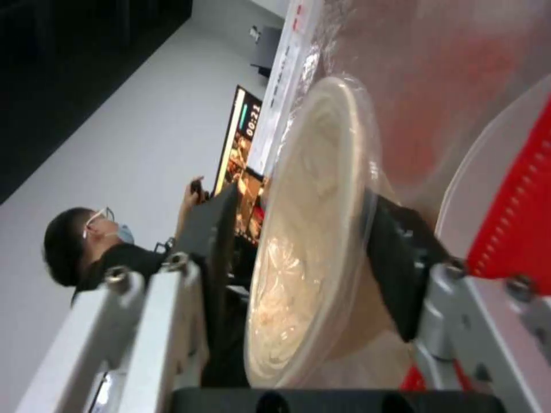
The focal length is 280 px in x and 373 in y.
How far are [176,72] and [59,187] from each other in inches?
111.90

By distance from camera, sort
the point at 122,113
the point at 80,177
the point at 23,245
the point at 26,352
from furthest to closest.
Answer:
the point at 122,113 → the point at 80,177 → the point at 23,245 → the point at 26,352

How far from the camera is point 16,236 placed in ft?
9.158

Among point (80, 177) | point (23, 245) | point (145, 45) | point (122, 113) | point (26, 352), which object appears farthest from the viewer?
point (145, 45)

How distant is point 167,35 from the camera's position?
233.57 inches

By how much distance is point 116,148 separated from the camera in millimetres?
3900

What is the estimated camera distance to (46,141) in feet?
11.367

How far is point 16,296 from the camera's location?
2.479m

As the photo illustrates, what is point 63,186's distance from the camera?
3290mm

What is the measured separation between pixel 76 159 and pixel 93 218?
3.218 meters

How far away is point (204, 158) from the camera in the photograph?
4457 millimetres

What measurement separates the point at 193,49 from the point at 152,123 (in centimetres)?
220.0

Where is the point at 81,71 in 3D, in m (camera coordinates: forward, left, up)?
(4.304, 3.021, 1.593)

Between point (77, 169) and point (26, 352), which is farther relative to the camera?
point (77, 169)

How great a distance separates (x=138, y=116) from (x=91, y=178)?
3.983 feet

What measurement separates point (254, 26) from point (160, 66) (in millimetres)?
2549

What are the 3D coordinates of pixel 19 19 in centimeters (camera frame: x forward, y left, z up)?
(358.6, 330.6, 183.1)

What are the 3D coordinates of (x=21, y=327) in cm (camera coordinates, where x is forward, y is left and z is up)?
(235.5, 216.4, -76.9)

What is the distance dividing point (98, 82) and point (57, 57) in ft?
2.000

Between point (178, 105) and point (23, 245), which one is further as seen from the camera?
point (178, 105)

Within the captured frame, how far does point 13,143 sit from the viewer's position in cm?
327.3

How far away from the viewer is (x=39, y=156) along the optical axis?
333.0cm

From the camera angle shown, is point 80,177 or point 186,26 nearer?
point 80,177
